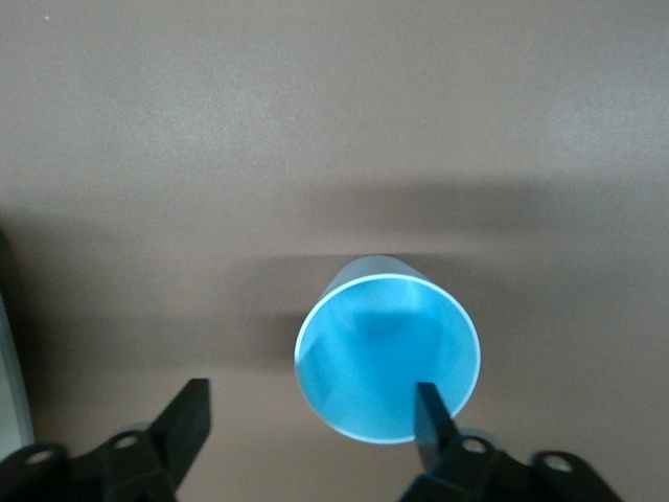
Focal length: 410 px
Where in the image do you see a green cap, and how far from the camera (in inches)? I can't see the green cap here.
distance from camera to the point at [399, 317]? 9.9 inches
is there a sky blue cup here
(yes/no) yes
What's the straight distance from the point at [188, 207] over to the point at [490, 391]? 8.7 inches
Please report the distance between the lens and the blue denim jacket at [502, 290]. The camera can't see the blue denim jacket from here.
